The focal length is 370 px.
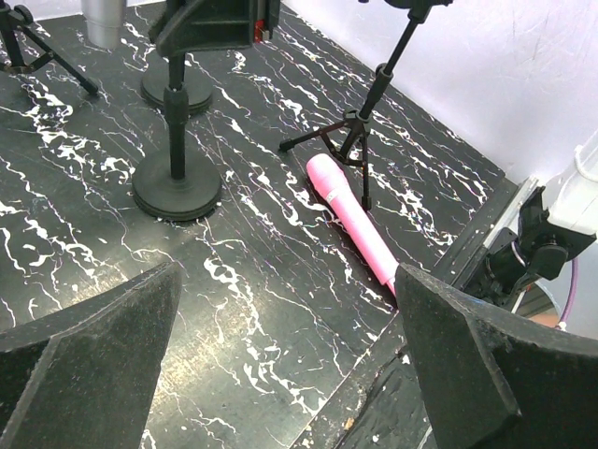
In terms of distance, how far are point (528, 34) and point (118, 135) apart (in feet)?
2.17

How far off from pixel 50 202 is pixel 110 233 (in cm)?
7.8

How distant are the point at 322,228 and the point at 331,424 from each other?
0.24 meters

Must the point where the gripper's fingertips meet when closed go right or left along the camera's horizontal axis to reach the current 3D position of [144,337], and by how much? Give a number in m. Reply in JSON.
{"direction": "left", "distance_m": 0.044}

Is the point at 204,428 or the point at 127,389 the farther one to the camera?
the point at 204,428

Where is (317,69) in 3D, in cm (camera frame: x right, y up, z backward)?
(5.0, 31.3, -72.5)

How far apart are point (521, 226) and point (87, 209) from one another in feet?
1.77

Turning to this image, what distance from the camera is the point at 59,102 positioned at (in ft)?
1.63

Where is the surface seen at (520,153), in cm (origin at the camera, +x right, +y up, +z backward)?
(44.2, 14.2, -70.1)

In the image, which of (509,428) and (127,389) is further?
(127,389)

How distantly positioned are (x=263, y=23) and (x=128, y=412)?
31.5 centimetres

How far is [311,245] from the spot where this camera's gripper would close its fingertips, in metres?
0.33

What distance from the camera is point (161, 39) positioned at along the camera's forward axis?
296 millimetres

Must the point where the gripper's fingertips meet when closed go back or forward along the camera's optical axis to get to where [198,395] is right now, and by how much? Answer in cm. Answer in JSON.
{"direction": "forward", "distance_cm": 19.6}

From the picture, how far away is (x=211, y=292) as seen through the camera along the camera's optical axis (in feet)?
1.33

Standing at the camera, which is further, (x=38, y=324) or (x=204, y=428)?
(x=204, y=428)

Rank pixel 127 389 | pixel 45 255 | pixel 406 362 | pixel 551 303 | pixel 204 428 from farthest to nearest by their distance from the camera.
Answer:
pixel 551 303, pixel 406 362, pixel 45 255, pixel 204 428, pixel 127 389

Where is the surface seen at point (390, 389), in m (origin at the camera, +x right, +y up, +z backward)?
(0.109, -0.180, -0.405)

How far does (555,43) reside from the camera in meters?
0.58

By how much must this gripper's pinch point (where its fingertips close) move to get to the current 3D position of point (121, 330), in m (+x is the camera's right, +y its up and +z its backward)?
(-0.044, -0.010, 0.051)

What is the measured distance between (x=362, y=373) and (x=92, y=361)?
0.37 meters

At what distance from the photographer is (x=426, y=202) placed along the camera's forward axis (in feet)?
1.94

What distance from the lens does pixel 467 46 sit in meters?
0.66

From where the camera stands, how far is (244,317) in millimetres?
400

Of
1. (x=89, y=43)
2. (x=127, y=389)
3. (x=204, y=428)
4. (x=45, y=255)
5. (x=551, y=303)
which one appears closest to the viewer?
(x=127, y=389)

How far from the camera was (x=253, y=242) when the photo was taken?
45.8cm

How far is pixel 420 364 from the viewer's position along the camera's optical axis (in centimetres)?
12.2
